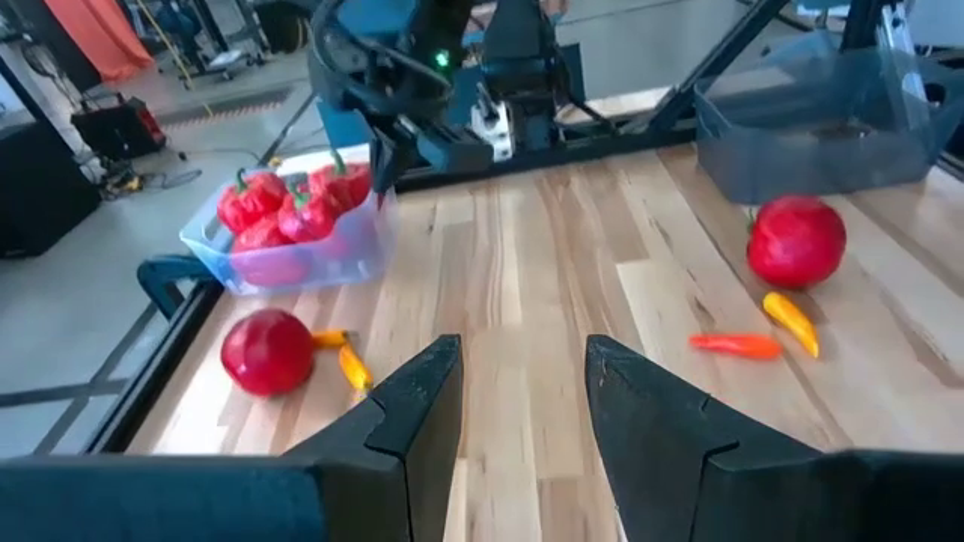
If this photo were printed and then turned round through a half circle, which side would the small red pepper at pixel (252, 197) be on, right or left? right
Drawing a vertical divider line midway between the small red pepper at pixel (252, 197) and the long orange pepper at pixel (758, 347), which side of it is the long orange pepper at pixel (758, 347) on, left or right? right
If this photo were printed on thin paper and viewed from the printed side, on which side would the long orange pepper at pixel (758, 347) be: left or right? right
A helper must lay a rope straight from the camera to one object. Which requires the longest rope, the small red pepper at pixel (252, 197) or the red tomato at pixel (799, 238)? the small red pepper
